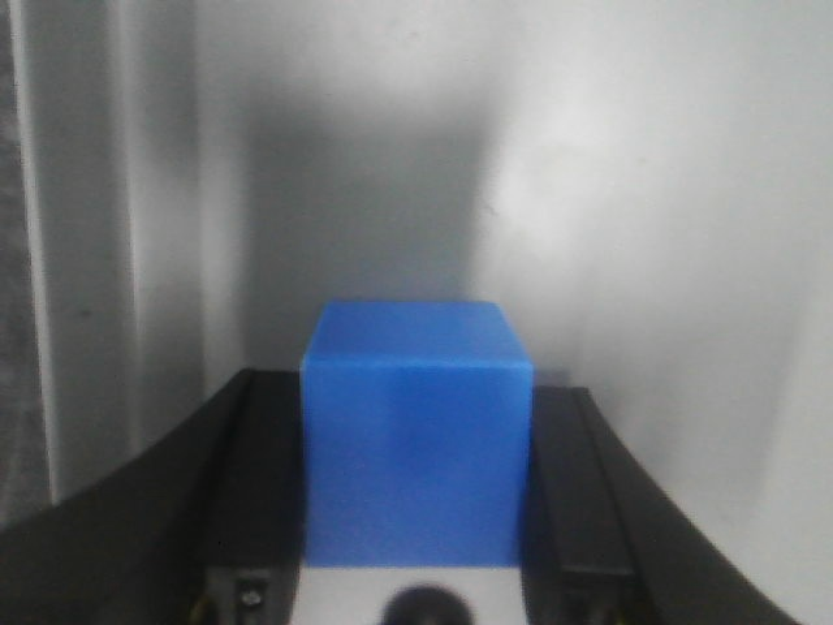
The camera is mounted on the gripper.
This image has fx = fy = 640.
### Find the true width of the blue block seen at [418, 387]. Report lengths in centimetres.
Approximately 3.4 cm

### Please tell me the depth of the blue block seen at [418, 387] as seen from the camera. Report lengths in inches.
Approximately 3.7 in

